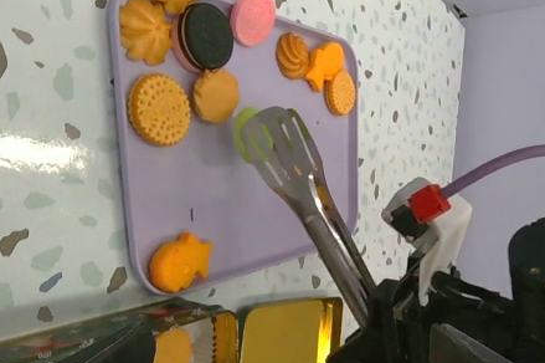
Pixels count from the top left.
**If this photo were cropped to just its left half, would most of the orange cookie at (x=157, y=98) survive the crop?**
yes

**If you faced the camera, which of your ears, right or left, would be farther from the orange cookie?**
left

